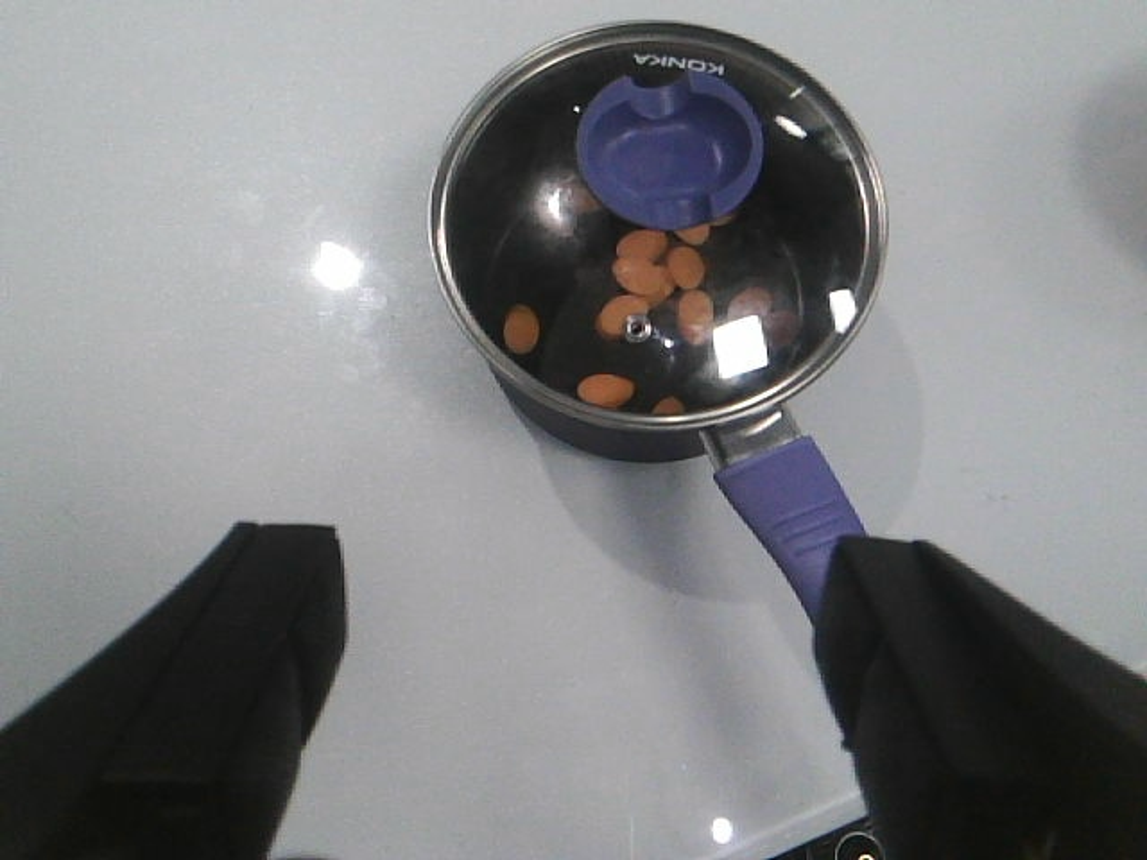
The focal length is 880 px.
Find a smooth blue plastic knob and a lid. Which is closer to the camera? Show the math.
Smooth blue plastic knob: pixel (671, 153), depth ≈ 29.1 cm
Lid: pixel (655, 273), depth ≈ 35.2 cm
Comparison: 29.1 < 35.2
Closer to the camera: smooth blue plastic knob
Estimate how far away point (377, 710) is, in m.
0.368
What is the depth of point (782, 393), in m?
0.315
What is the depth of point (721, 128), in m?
0.291
